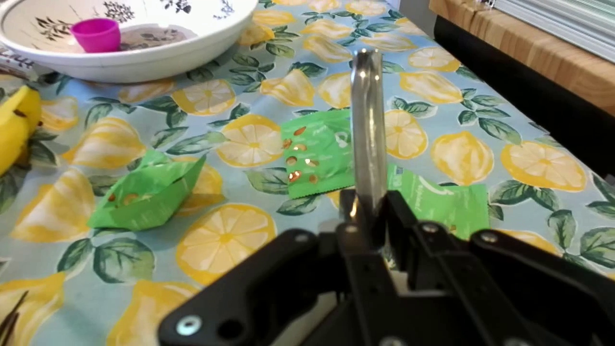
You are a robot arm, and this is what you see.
Compute the depth of the wide white dish @ (x=144, y=67) in camera coordinates. About 0.39 metres.
How far away does the yellow banana @ (x=15, y=129) sit from the point where this was shot? About 0.31 metres.
Is the gap between the camera and the point at (x=554, y=175) smaller than 0.2 metres? No.
Is the point at (x=297, y=49) out past 0.9 metres from the camera? No.
Tell me the distance between the camera and the metal spoon @ (x=368, y=120). About 0.16 metres.
